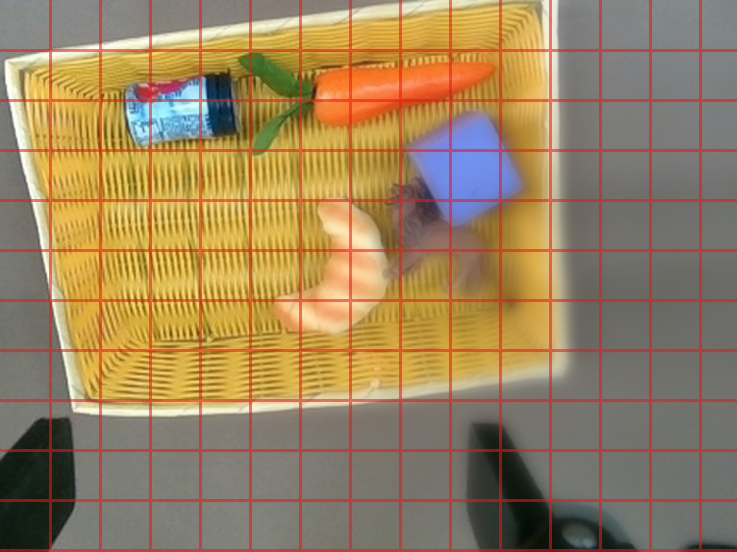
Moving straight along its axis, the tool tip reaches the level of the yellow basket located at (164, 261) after 15.6 in.
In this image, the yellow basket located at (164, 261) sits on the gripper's left.
